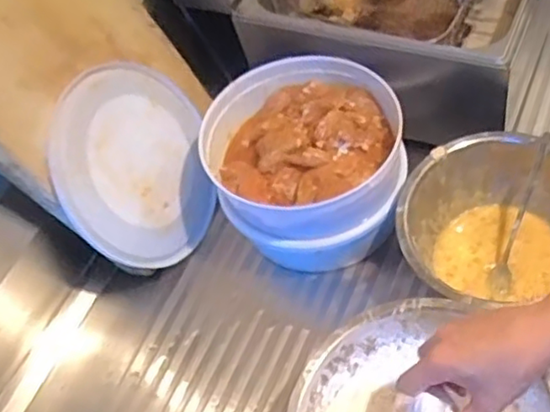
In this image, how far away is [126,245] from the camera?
0.695m

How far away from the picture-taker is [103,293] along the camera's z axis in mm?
776

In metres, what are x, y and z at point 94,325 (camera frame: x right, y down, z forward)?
(-0.197, 0.141, 0.763)

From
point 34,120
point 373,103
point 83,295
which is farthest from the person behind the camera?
point 83,295

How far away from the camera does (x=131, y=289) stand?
77.4 cm

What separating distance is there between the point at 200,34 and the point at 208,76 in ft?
0.187

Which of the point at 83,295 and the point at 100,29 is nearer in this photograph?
the point at 100,29

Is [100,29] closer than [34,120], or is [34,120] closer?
[34,120]

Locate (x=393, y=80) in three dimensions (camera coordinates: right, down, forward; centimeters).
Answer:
(14.7, -15.1, 76.0)

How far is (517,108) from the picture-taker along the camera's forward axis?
0.897m

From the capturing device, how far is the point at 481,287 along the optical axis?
64.4 cm

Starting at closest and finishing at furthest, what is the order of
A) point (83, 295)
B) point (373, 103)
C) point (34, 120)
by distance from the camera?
point (34, 120) < point (373, 103) < point (83, 295)

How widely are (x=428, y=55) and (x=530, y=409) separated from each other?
386mm

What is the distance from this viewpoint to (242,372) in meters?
0.678

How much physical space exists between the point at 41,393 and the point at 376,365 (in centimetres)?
38.2

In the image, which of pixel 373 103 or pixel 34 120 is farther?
pixel 373 103

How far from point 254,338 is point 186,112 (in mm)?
278

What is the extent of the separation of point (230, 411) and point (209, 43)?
1.554 feet

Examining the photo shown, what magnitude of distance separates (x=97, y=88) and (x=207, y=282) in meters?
0.227

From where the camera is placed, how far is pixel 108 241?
2.240 ft

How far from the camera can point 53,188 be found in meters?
0.649

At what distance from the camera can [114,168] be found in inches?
27.36

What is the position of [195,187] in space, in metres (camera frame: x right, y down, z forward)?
(-0.085, -0.017, 0.773)
